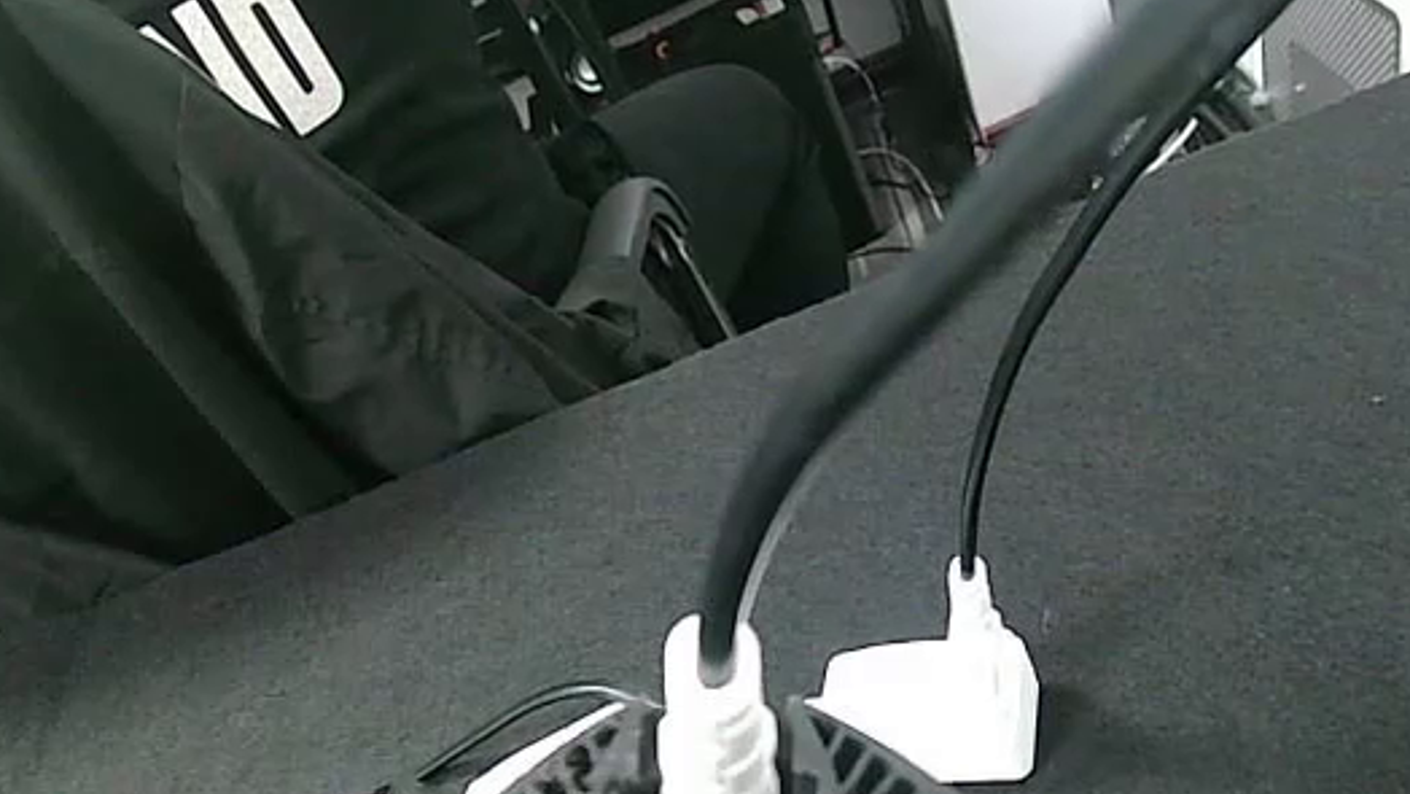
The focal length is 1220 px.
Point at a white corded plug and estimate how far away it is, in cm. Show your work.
Location: (951, 703)
Endpoints: (905, 642), (1017, 779)
Size in the image = sqrt((1017 - 905)^2 + (779 - 642)^2) = 177 px
Physical size: about 4.0 cm
Distance = focal length * physical size / size in the image = 1220 * 4.0 / 177 = 27.6 cm
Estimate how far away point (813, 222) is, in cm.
117.1
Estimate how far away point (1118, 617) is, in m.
0.29
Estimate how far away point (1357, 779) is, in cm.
24.6
